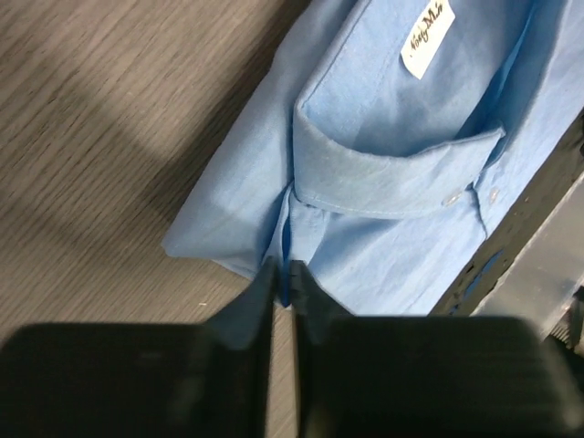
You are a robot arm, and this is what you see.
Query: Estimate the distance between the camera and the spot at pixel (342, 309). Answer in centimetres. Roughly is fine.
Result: 9
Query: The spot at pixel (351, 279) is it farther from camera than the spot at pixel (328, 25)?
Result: Yes.
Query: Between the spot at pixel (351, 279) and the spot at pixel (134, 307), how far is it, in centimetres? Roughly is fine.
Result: 11
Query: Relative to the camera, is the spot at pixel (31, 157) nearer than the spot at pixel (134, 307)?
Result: Yes.
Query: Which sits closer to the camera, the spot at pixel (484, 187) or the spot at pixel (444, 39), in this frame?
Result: spot at pixel (444, 39)
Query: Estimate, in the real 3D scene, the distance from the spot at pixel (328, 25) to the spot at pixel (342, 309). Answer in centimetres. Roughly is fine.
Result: 10
